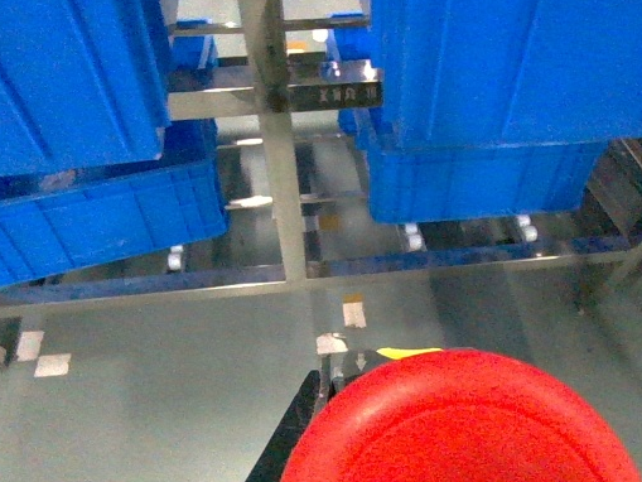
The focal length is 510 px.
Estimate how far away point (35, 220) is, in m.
0.799
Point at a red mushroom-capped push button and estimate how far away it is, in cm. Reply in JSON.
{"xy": [466, 470], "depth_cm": 6.1}
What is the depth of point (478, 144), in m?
0.452
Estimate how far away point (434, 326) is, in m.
1.147
